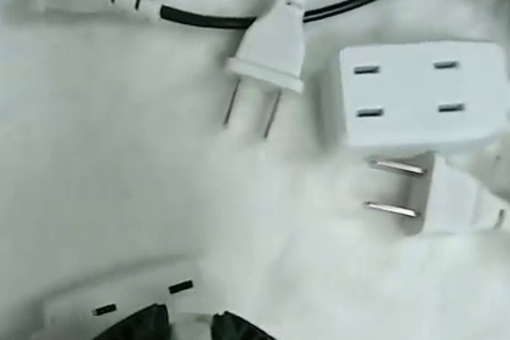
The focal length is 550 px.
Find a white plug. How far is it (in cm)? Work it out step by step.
Pixel: (445, 96)
Edges: (422, 42), (427, 149)
Size in the image = sqrt((427 - 422)^2 + (149 - 42)^2) = 107 px
Physical size: about 2.9 cm
Depth = focal length * physical size / size in the image = 550 * 2.9 / 107 = 14.9 cm
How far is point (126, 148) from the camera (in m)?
0.170
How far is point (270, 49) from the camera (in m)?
0.156
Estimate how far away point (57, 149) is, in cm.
17.1
